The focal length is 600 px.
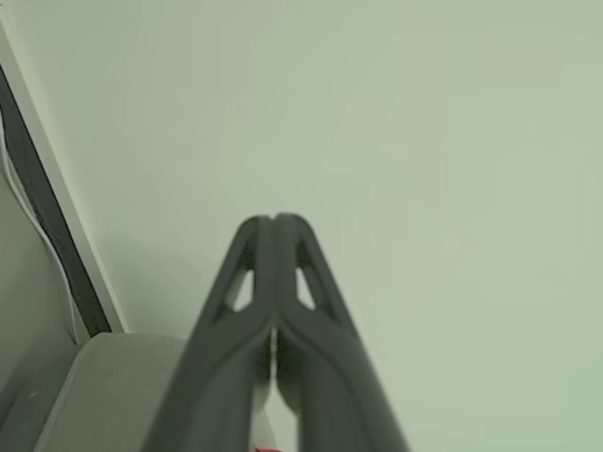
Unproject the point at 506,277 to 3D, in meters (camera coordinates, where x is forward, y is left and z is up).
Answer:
(0.715, -0.236, -0.059)

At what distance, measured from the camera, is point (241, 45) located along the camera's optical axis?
58.8 centimetres

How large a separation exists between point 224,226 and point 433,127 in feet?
0.925

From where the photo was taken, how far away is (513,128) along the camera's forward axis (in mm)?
619

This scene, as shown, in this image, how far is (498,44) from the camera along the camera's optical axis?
564 millimetres

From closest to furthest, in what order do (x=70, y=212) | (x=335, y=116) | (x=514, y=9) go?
(x=514, y=9) → (x=335, y=116) → (x=70, y=212)

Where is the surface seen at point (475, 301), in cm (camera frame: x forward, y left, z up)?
(74.1, -20.8, -9.1)

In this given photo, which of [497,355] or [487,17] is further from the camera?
[497,355]

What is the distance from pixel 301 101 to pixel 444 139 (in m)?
0.154

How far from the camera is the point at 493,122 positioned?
618 mm

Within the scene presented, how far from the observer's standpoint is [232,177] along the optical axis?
0.700 m

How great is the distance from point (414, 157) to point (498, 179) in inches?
3.50

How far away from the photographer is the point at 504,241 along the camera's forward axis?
686 mm

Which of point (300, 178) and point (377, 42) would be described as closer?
point (377, 42)

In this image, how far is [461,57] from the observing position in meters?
0.576

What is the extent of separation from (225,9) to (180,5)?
45mm

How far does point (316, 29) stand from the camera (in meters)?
0.569

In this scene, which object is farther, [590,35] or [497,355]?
[497,355]

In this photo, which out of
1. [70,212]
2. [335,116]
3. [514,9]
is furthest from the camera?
[70,212]

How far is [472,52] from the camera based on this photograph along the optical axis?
0.571 meters

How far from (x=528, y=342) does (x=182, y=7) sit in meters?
0.571

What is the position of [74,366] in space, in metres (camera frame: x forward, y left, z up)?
(0.629, 0.243, -0.151)

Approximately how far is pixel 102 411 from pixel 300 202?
31.1 cm
